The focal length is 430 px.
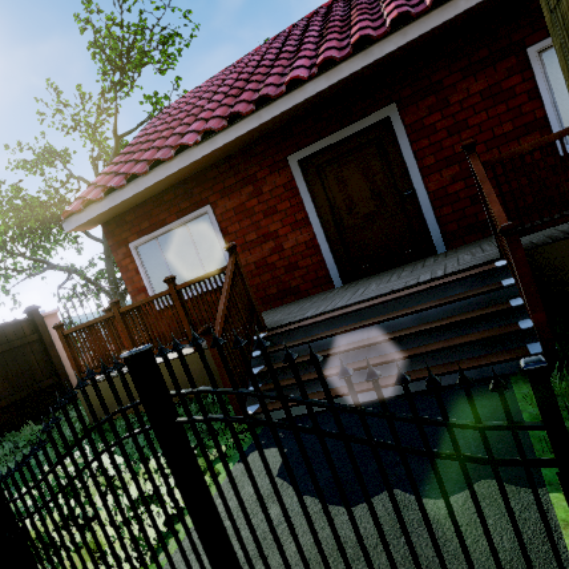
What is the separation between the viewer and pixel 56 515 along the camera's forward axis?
3.89 meters

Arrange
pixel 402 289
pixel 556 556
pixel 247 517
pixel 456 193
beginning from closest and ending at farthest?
pixel 556 556 → pixel 247 517 → pixel 402 289 → pixel 456 193

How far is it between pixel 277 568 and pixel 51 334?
8944 millimetres

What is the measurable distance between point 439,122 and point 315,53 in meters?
2.21

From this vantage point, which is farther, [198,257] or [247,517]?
[198,257]

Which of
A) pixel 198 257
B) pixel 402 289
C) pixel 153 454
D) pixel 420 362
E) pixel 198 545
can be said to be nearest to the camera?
pixel 153 454

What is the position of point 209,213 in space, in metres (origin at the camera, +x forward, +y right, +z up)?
(7.53, -1.34, 1.26)

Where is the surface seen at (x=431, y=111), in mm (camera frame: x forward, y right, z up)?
(6077, 2024, 2400)

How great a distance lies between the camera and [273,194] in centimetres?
709

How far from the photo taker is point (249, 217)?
7.32 meters

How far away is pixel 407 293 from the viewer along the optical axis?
4467 mm

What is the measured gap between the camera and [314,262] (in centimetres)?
707

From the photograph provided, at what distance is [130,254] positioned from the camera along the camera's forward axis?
833cm

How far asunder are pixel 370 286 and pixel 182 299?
2.54 metres

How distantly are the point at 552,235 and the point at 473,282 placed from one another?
0.96 m

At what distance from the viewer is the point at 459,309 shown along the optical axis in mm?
4140

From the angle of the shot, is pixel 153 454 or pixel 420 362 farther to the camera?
pixel 420 362

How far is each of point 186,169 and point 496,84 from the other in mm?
4631

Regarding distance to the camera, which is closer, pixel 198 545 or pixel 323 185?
pixel 198 545

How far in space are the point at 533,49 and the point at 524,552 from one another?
613cm

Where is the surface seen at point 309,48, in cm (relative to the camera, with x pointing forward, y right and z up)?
(707, 38, 382)

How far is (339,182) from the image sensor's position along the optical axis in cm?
675

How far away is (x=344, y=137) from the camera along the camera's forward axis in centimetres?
653
